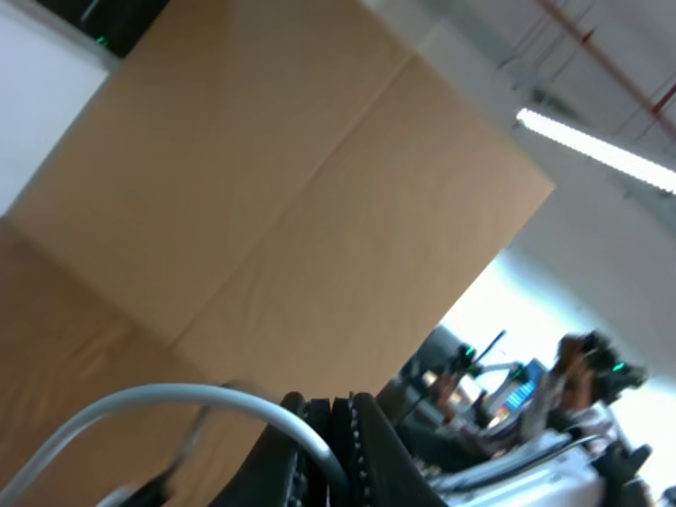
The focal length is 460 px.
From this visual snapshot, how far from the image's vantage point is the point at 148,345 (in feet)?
2.934

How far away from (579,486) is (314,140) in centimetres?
72.3

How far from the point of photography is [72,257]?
35.67 inches

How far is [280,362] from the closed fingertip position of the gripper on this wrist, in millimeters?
906

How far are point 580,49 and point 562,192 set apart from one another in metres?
1.040

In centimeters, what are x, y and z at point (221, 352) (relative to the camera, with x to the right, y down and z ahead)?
(-24.5, 20.9, 95.8)

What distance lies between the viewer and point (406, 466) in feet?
0.210

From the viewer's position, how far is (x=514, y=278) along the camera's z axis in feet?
11.921

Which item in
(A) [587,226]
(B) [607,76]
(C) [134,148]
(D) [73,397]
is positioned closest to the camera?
(D) [73,397]

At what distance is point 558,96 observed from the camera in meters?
3.151

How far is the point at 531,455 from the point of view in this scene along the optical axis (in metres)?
0.406

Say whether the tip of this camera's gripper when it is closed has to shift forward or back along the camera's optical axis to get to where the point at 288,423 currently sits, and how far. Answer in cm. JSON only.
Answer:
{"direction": "back", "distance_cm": 2.2}

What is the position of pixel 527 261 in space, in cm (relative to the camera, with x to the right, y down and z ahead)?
(149.4, 6.1, 362.9)

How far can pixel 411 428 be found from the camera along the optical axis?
2091 mm

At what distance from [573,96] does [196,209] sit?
3066 mm

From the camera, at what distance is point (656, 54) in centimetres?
300.8

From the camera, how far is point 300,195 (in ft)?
3.033

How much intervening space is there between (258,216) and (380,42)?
0.417 metres

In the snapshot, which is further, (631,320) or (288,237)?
(631,320)

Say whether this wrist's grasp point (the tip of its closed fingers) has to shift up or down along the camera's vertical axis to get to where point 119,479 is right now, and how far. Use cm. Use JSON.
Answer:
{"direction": "down", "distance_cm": 25.4}

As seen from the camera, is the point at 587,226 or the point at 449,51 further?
the point at 587,226

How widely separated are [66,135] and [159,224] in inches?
9.53

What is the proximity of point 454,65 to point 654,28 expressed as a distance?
1.265 metres

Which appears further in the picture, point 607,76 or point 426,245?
point 607,76

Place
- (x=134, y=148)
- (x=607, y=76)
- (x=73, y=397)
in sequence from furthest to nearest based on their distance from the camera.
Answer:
(x=607, y=76) → (x=134, y=148) → (x=73, y=397)

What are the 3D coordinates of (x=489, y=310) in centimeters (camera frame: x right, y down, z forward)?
(119.8, 45.2, 364.3)

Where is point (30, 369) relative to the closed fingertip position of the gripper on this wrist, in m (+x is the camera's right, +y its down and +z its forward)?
(-0.423, 0.126, 0.524)
